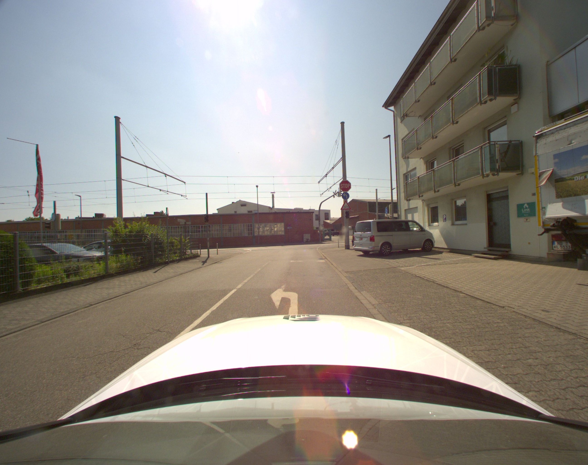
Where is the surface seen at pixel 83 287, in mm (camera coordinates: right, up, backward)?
(-6586, -1691, -6748)

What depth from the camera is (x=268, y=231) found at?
119 feet

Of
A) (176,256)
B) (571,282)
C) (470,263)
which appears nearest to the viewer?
(571,282)

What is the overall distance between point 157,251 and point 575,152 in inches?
588

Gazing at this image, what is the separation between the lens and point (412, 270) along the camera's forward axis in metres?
7.54

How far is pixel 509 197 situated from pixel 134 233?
53.9 ft

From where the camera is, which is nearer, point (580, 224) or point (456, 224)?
point (580, 224)

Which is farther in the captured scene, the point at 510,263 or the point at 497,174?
the point at 497,174

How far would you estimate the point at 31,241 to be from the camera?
19.6ft

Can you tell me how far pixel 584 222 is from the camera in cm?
462

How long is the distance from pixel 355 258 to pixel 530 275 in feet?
21.6

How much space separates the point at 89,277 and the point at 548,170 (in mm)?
13439

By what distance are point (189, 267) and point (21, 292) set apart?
5.41 m

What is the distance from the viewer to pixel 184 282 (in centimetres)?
717

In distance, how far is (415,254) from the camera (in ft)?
38.2

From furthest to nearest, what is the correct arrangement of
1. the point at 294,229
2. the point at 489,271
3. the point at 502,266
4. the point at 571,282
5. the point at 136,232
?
1. the point at 294,229
2. the point at 136,232
3. the point at 502,266
4. the point at 489,271
5. the point at 571,282

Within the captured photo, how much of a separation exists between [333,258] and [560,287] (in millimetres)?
8726

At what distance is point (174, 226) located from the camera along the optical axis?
1396 inches

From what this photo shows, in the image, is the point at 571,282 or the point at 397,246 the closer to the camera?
the point at 571,282

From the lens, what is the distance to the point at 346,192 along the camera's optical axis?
17.0m

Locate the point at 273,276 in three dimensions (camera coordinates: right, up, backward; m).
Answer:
(-0.87, -1.58, -7.81)

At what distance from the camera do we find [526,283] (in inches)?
201

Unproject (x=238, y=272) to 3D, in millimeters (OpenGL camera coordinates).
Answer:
(-2410, -1645, -8918)
